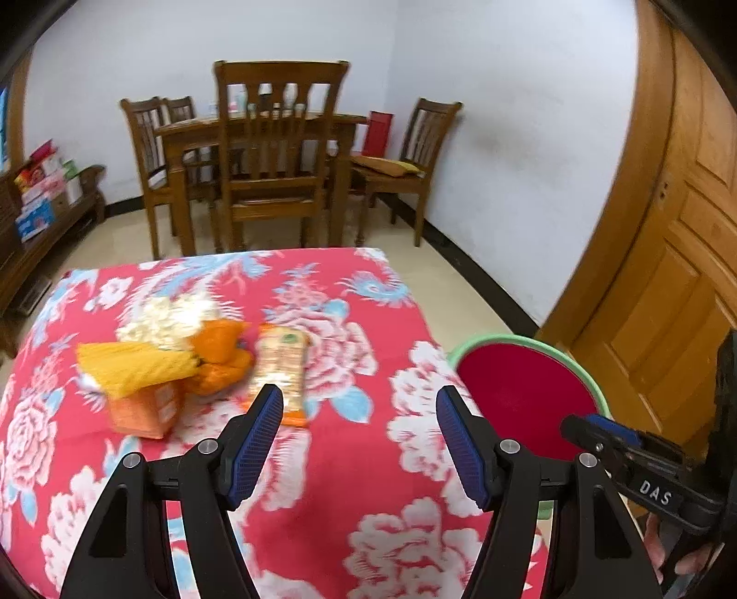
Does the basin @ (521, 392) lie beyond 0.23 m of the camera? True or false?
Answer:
true
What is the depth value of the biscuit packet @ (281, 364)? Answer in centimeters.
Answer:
23.0
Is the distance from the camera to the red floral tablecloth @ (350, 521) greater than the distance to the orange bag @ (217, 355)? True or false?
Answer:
false
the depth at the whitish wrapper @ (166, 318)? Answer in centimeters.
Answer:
18.9
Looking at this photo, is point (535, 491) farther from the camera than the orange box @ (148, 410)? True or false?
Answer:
false
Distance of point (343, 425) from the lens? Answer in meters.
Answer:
0.218
